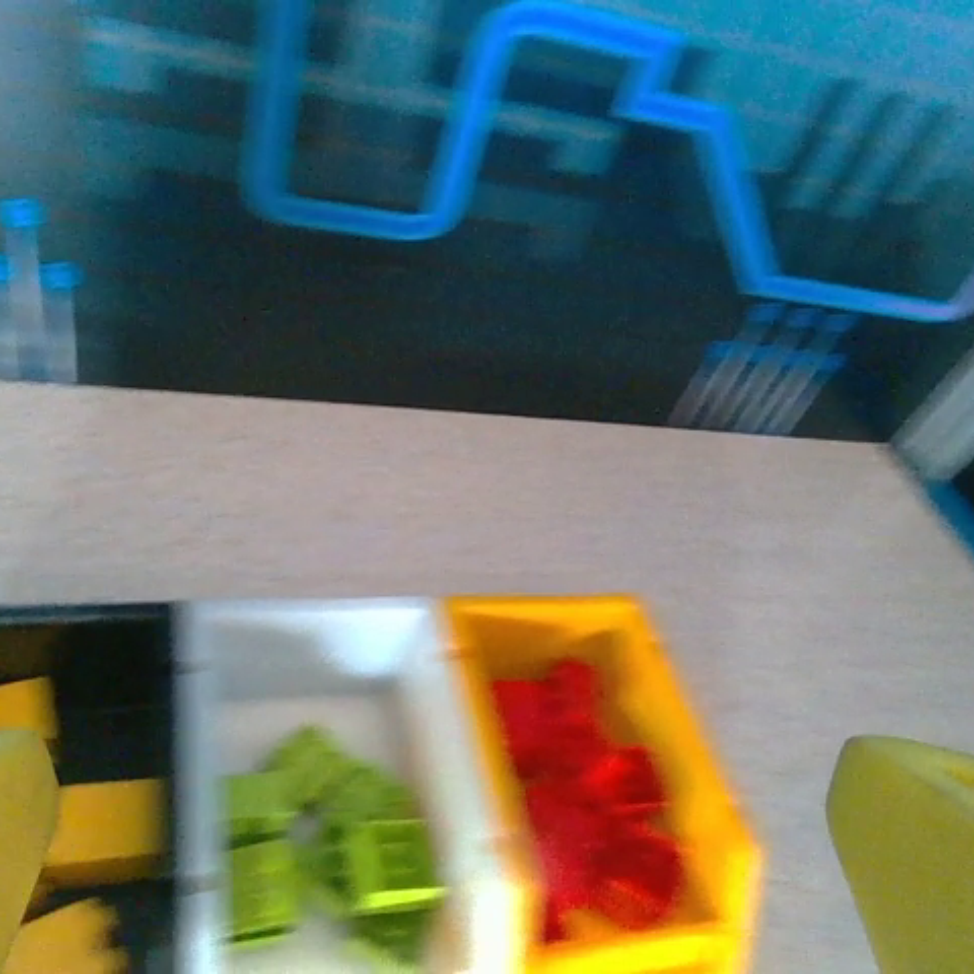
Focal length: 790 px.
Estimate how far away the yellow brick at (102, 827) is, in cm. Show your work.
Physical size ≈ 4.0 cm
Endpoints: (101, 783), (105, 882)
Size in pixels = sqrt((105 - 101)^2 + (882 - 783)^2) = 99 px
Distance = focal length * physical size / size in pixels = 790 * 4.0 / 99 = 31.9 cm
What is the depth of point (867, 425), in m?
0.760
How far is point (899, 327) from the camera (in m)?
0.672
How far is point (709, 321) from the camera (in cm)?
62.7
